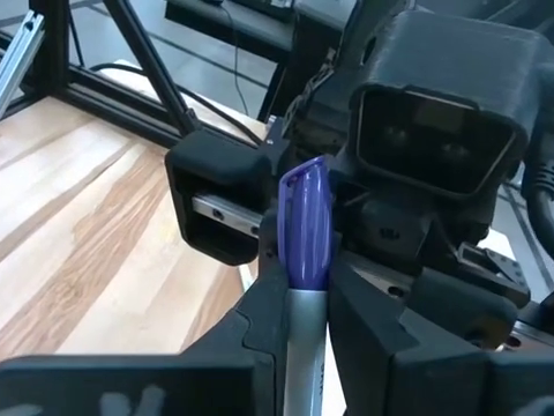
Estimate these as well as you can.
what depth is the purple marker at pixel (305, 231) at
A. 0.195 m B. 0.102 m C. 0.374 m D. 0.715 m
B

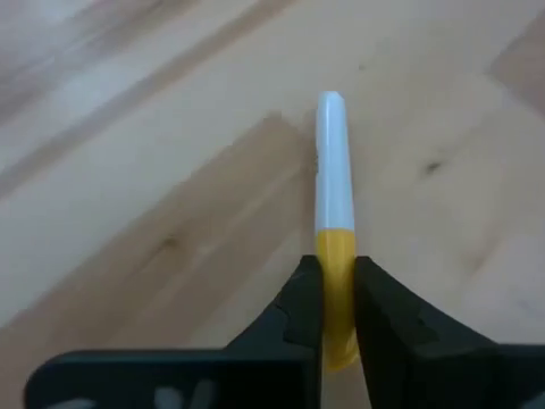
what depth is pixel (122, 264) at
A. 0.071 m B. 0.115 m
B

